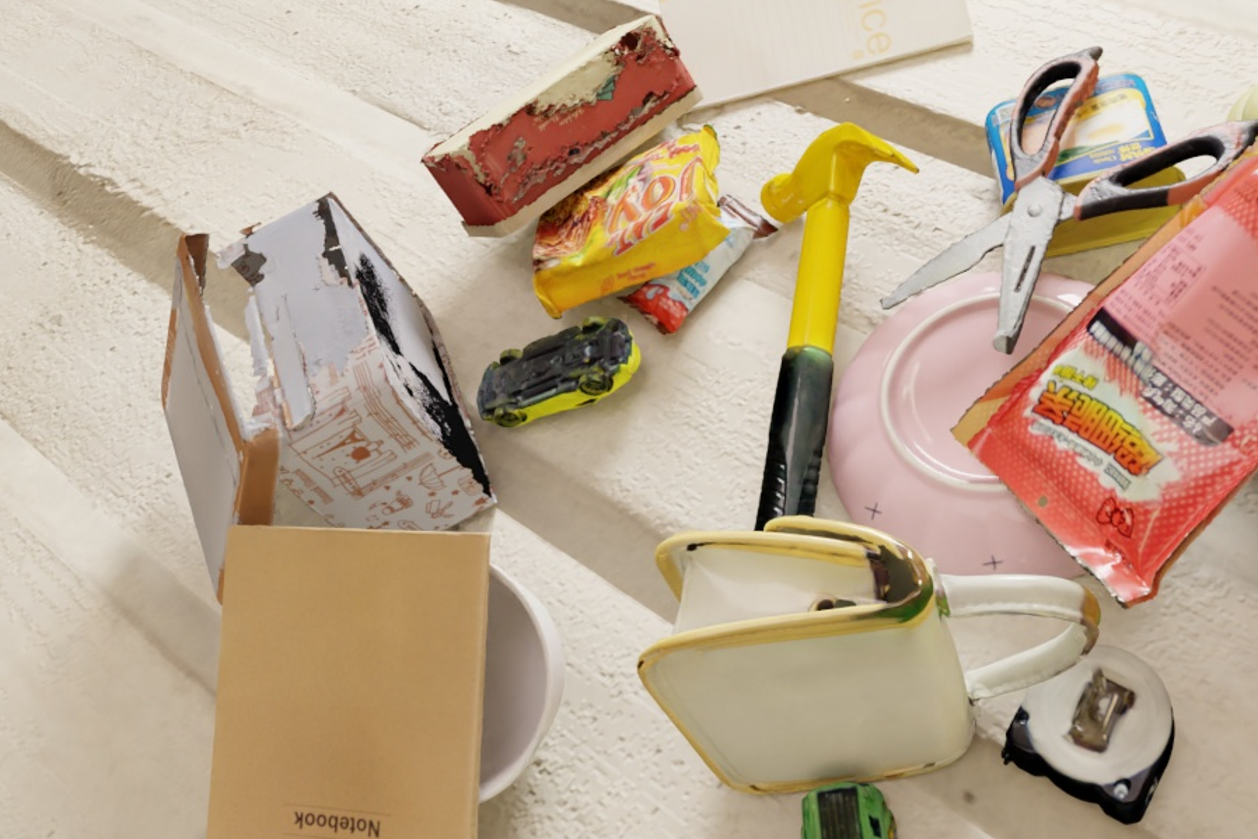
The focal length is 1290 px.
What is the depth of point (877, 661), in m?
0.51
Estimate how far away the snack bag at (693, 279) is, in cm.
78.3
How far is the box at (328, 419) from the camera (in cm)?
71.3
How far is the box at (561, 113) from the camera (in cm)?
81.8
